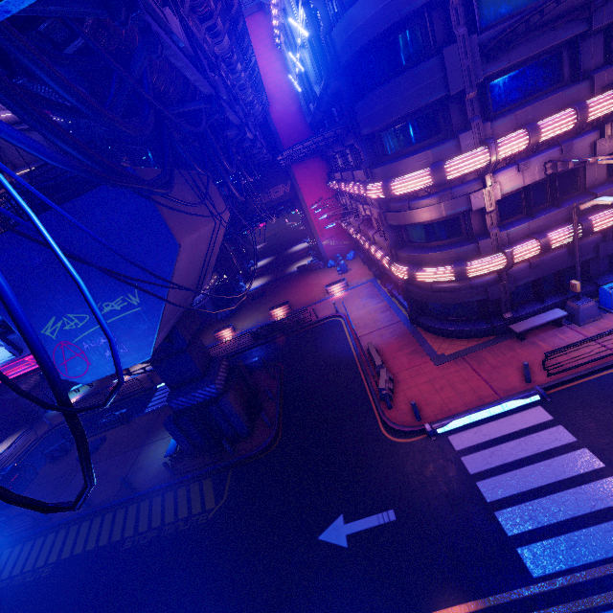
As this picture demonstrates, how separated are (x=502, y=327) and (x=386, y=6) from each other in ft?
49.0

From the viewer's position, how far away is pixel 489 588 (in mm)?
8352

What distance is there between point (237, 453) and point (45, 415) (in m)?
29.4

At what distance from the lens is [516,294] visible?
16.4m

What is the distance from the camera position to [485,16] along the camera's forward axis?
1175 cm

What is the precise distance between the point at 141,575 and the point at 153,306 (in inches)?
443

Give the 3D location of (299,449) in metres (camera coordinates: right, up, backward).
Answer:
(-0.36, -7.09, -15.18)

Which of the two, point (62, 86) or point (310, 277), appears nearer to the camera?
point (62, 86)

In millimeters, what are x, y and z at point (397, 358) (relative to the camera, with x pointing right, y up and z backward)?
(5297, -3055, -17938)

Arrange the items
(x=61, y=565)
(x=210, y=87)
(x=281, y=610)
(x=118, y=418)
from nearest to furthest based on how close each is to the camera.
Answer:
(x=210, y=87) → (x=281, y=610) → (x=61, y=565) → (x=118, y=418)

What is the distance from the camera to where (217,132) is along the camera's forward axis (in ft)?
37.8

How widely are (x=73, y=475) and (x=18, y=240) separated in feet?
59.5

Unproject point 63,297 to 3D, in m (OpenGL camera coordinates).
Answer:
(-8.87, 0.33, -11.20)

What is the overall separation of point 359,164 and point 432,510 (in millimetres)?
19355

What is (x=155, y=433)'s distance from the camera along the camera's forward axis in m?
21.2

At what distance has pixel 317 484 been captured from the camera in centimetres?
1314

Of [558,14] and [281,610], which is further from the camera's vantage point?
[558,14]

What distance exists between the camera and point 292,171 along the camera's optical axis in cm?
3444

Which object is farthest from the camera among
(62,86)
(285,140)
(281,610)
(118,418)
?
(285,140)

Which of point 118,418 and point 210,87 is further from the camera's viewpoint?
point 118,418

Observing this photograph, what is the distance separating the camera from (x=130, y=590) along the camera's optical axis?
12.3m

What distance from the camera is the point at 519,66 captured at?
1227 centimetres

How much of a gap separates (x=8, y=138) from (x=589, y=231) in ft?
61.2
